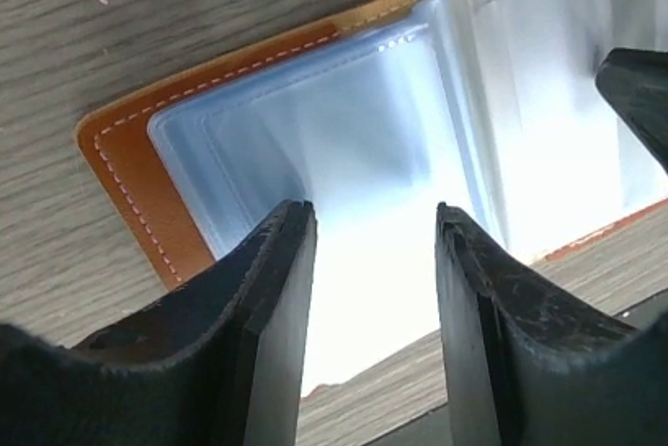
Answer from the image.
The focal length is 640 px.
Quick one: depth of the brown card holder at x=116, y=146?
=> 13.1 cm
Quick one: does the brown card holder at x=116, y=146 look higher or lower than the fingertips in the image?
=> higher
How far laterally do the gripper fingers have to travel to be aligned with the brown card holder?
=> 5.2 cm left
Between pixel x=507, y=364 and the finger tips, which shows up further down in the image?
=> pixel x=507, y=364
